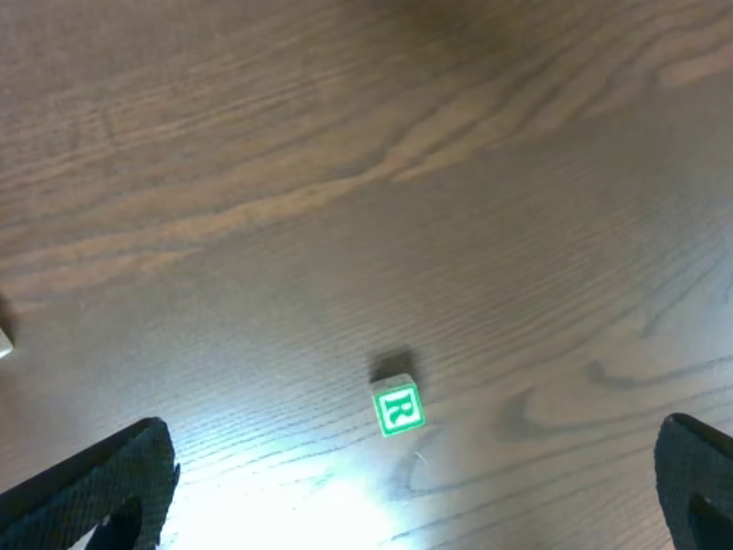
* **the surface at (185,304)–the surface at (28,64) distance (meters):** 0.184
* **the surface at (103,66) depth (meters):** 0.340
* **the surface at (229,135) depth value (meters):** 0.348
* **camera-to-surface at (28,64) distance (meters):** 0.337
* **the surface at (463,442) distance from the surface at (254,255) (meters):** 0.206
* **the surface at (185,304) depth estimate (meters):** 0.350
